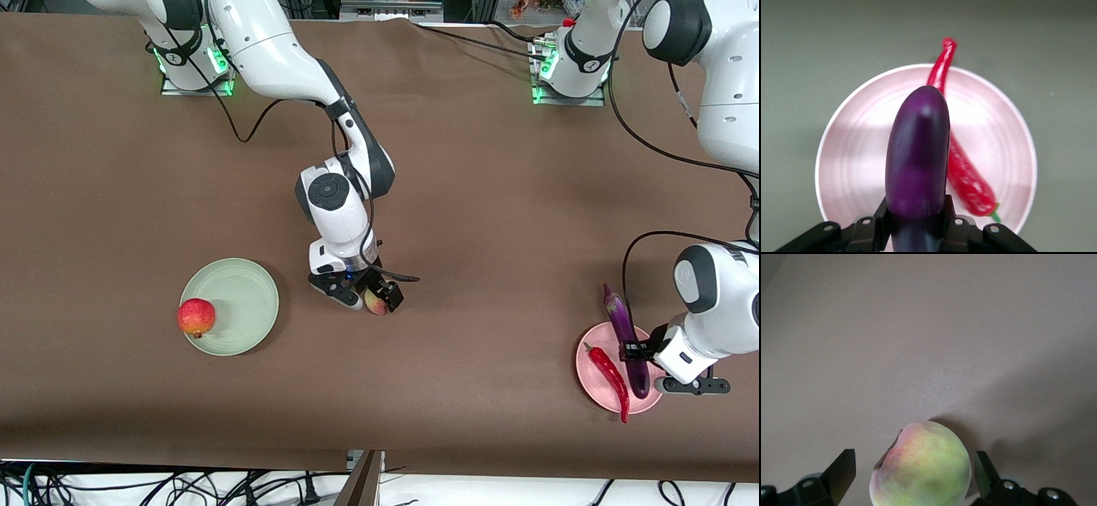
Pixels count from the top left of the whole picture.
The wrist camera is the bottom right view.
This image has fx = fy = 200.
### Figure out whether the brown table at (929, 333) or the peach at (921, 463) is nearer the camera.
The peach

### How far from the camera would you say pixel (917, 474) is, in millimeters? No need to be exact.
133 millimetres

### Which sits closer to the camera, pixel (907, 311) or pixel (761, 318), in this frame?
Pixel (907, 311)

